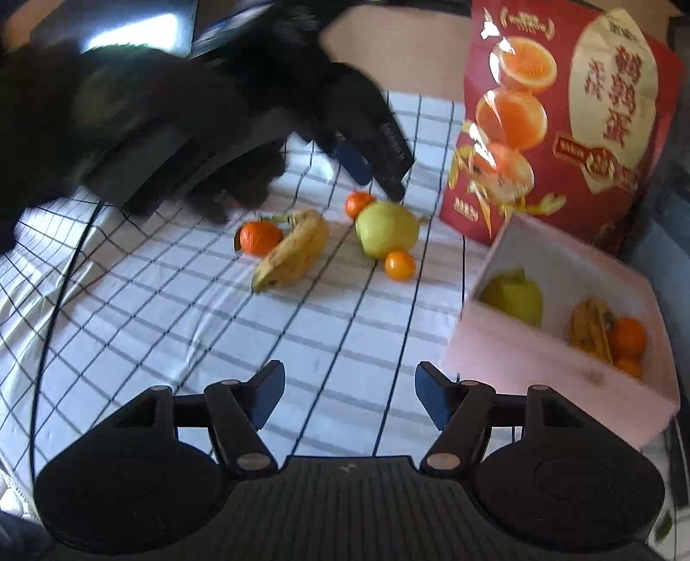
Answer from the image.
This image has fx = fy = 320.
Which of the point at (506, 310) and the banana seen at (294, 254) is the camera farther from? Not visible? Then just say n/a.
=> banana seen at (294, 254)
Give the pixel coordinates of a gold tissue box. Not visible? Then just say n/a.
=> n/a
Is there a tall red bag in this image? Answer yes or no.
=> yes
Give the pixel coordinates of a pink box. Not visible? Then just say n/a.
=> (539, 372)
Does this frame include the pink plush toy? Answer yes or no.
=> no
